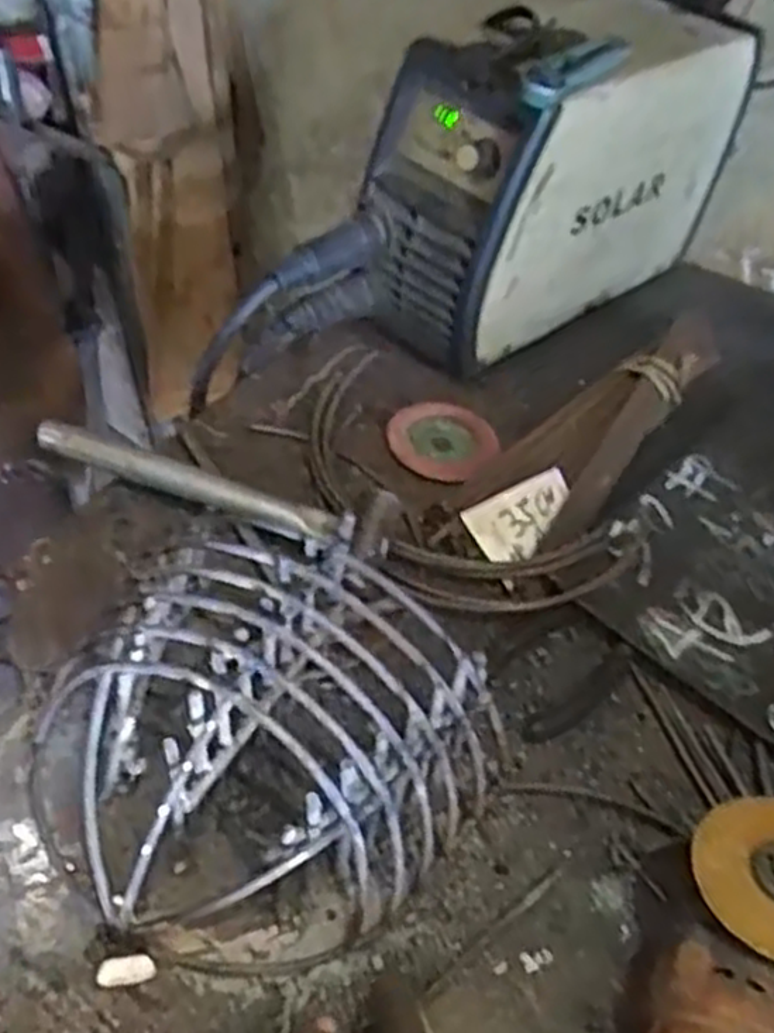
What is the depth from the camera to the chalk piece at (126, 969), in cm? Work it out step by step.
Opposite edges: (95, 977), (156, 969)
True size across the view ≈ 2.8 cm
Apparent size = √((156 − 95)² + (977 − 969)²) = 62 px
Focal length ≈ 950 px
Depth = focal length × true size / apparent size = 950 × 2.8 / 62 = 42.9 cm
